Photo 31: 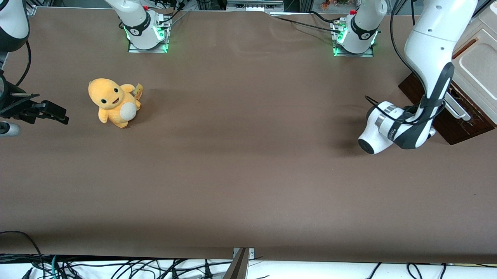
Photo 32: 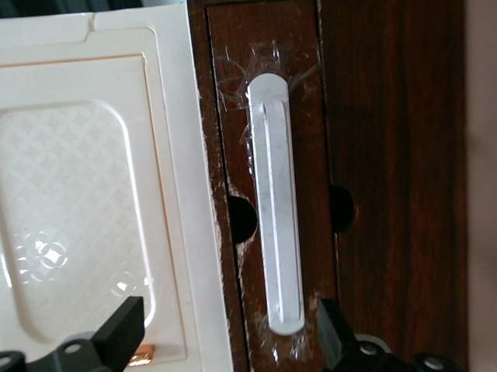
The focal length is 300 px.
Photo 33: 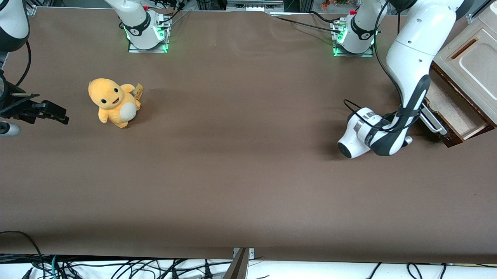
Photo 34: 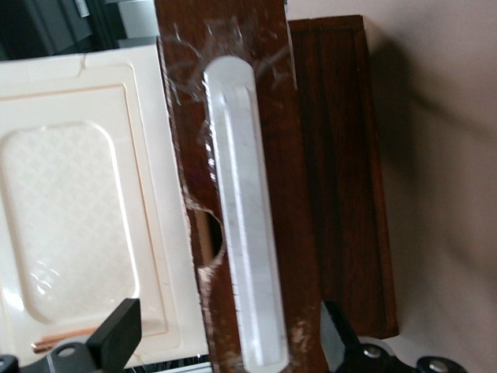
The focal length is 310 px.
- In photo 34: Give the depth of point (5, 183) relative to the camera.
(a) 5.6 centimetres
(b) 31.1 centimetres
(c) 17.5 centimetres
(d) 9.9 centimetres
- b
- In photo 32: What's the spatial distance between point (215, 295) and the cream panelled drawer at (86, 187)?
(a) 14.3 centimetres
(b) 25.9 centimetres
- a
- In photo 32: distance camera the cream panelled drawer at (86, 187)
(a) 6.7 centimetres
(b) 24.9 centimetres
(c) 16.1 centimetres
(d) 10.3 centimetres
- b
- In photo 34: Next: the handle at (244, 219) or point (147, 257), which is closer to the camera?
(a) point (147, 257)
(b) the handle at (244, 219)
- b
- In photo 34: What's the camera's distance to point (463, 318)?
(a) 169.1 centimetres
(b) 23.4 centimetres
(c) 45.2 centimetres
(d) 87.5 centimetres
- b
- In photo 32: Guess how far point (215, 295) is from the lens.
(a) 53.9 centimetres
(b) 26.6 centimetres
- b
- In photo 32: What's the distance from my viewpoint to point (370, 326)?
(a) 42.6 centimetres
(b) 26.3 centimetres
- b
